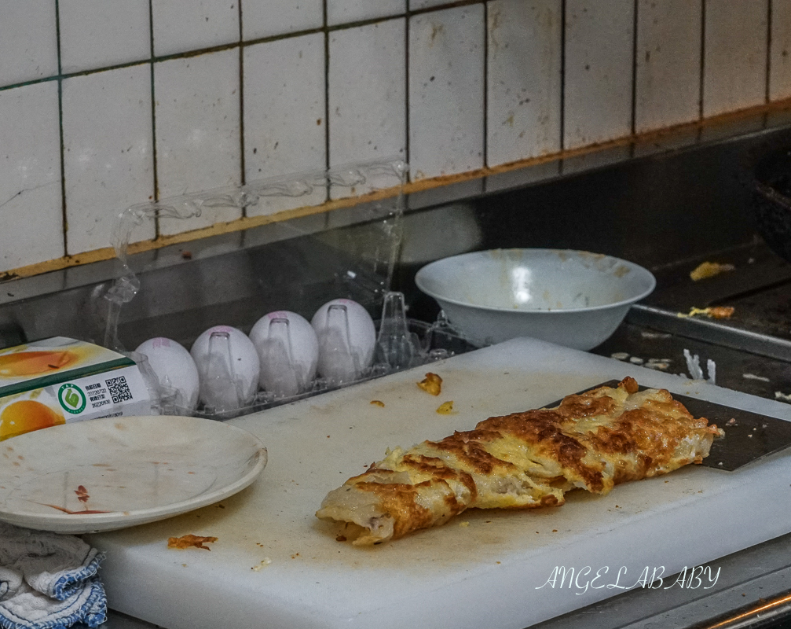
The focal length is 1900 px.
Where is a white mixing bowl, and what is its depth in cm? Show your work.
Pixel: (536, 294)
Endpoints: (417, 285), (645, 296)
Span in pixels = sqrt((645 - 417)^2 + (296 - 285)^2) = 228 px
Physical span: about 16.0 cm
Depth = focal length * physical span / span in pixels = 1900 * 16.0 / 228 = 133.3 cm
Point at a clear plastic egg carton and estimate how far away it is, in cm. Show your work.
Pixel: (285, 324)
Endpoints: (108, 346), (392, 274)
Span in pixels = sqrt((392 - 108)^2 + (346 - 274)^2) = 293 px
Physical span: about 19.3 cm
Depth = focal length * physical span / span in pixels = 1900 * 19.3 / 293 = 125.2 cm
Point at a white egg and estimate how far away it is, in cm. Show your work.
Pixel: (286, 351)
Endpoints: (279, 310), (292, 395)
Span in pixels = sqrt((292 - 279)^2 + (395 - 310)^2) = 86 px
Physical span: about 5.3 cm
Depth = focal length * physical span / span in pixels = 1900 * 5.3 / 86 = 117.1 cm
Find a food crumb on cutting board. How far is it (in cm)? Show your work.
Pixel: (191, 542)
Endpoints: (167, 542), (216, 540)
Span in pixels = sqrt((216 - 167)^2 + (542 - 540)^2) = 49 px
Physical span: about 2.5 cm
Depth = focal length * physical span / span in pixels = 1900 * 2.5 / 49 = 96.9 cm
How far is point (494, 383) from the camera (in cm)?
119.8
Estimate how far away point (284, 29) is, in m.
1.289
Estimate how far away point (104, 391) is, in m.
1.088
